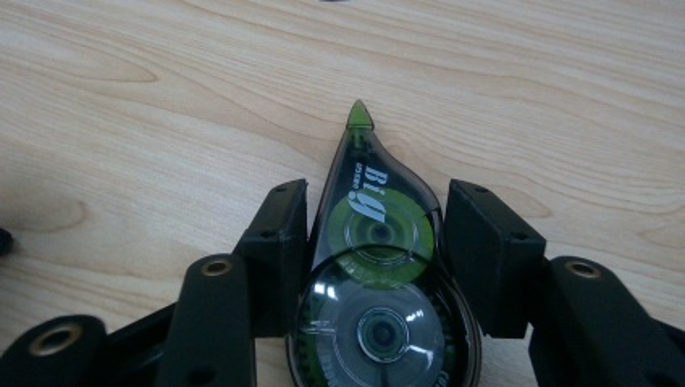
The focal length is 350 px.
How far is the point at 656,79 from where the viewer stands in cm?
15.3

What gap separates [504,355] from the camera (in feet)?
0.323

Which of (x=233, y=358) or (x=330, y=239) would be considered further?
(x=330, y=239)

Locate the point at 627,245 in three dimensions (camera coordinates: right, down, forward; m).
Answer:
(0.094, 0.017, 0.115)

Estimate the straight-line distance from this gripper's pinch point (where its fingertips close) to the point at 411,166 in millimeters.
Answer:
29

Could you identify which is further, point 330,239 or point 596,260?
point 596,260

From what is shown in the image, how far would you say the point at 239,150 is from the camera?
0.433 ft

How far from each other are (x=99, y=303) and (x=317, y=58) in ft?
0.406

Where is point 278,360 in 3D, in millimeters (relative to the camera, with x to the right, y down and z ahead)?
(-16, 43, 90)

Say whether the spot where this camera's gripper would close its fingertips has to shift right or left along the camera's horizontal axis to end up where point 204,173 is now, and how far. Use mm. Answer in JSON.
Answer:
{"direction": "left", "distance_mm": 59}

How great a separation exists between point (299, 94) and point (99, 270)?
9.5 centimetres

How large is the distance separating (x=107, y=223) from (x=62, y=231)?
0.56 inches

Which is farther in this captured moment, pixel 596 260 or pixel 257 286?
pixel 596 260

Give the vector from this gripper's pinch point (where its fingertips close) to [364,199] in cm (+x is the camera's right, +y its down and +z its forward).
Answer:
(-0.3, -0.5, -2.4)

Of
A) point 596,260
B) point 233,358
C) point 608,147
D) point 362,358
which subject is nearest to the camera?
point 233,358

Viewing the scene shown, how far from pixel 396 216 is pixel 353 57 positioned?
0.099m

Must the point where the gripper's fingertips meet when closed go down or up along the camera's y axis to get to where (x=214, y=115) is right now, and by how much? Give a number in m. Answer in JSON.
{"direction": "up", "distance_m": 0.038}

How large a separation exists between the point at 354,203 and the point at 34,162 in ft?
0.406

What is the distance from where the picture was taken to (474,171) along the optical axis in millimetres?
129

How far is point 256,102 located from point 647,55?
0.179 m

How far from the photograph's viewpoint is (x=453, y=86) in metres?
0.150

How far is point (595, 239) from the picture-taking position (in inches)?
4.57

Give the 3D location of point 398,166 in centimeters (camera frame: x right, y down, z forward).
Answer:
(1.5, -0.7, 9.4)

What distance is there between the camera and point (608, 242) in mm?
116

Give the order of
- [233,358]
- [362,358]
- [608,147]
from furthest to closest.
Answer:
[608,147] → [362,358] → [233,358]

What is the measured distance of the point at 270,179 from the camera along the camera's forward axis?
0.413 ft

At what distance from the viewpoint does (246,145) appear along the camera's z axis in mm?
133
